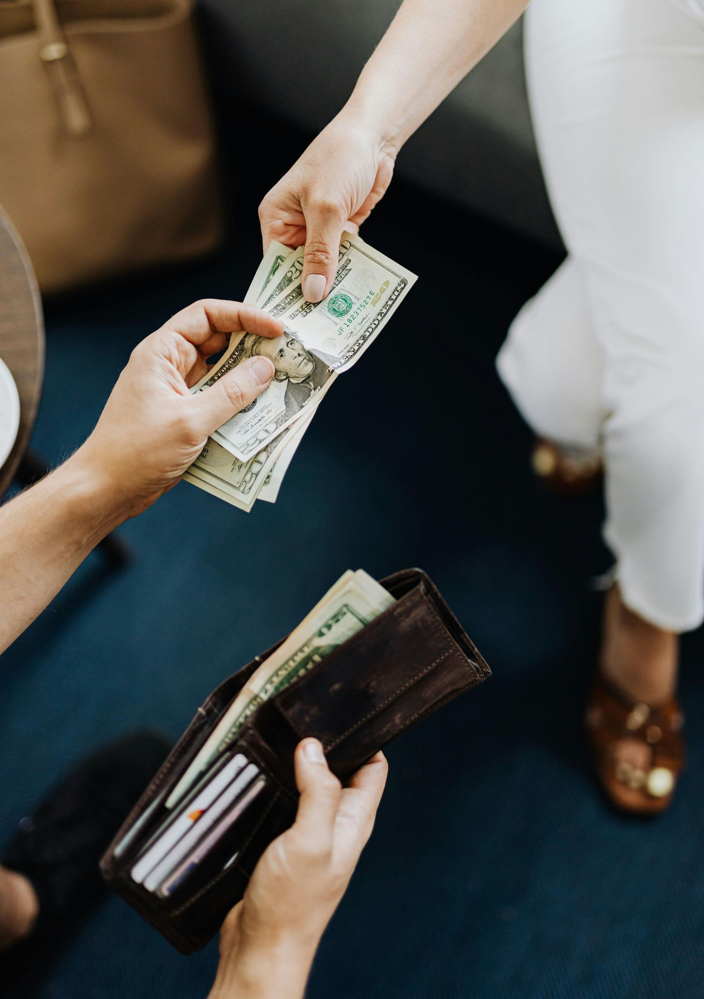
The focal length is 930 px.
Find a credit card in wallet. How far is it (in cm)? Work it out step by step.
Position in the image: (200, 827)
Endpoints: (146, 888), (255, 766)
Size in the image = √((255 − 146)² + (888 − 766)²) = 164 px
Physical size ≈ 8.3 cm
Depth = focal length × physical size / size in the image = 930 × 8.3 / 164 = 47.1 cm
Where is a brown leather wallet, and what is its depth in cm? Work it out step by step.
Position in the image: (271, 734)
Endpoints: (133, 905), (448, 608)
Size in the image = √((448 − 133)² + (905 − 608)²) = 433 px
Physical size ≈ 21.7 cm
Depth = focal length × physical size / size in the image = 930 × 21.7 / 433 = 46.6 cm
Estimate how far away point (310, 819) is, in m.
0.469
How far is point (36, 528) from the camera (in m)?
0.479
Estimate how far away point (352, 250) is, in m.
0.508
